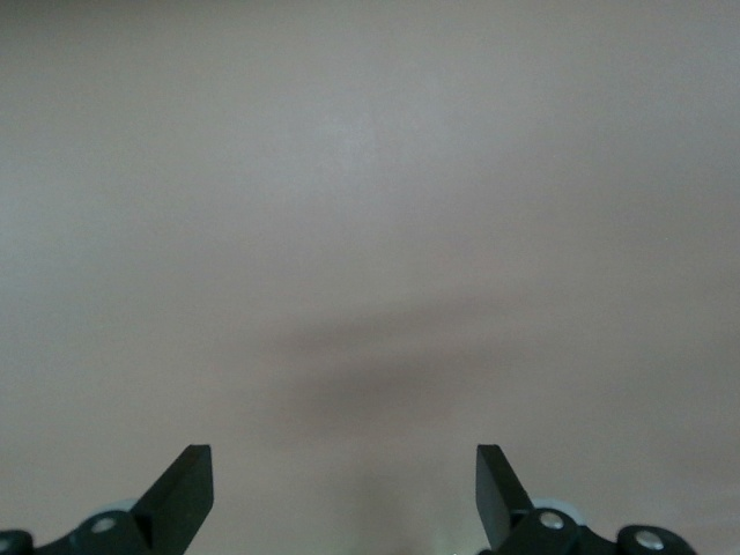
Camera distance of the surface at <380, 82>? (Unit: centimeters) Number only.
57.0
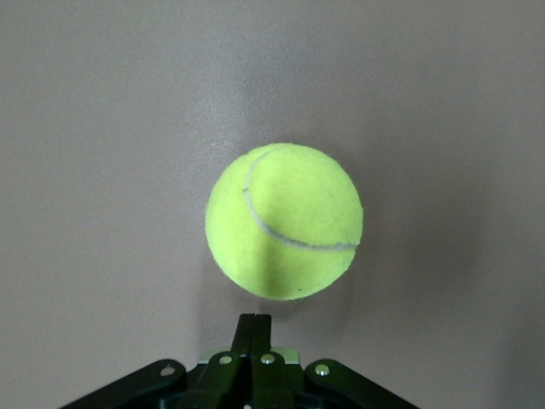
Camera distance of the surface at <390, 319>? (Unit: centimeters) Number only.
17.3
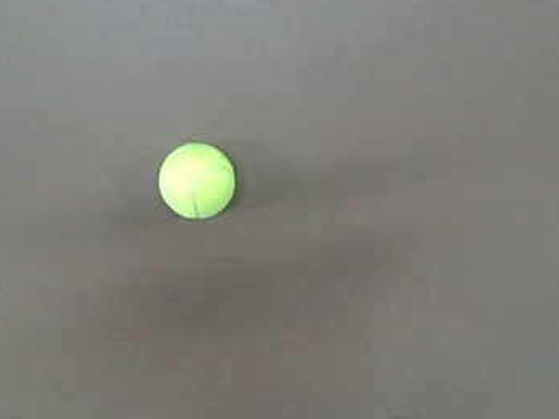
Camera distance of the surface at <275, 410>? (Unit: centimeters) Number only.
64.0
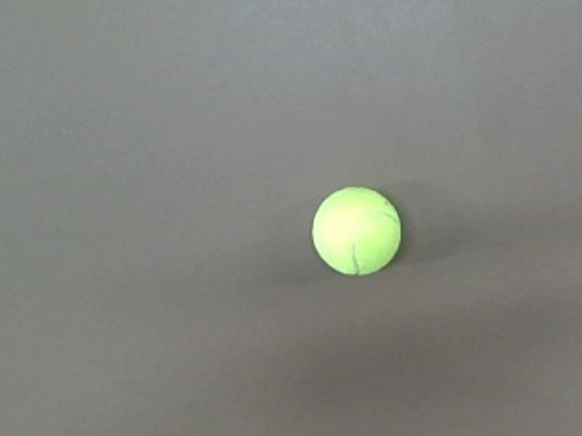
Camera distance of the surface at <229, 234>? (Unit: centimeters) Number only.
60.0
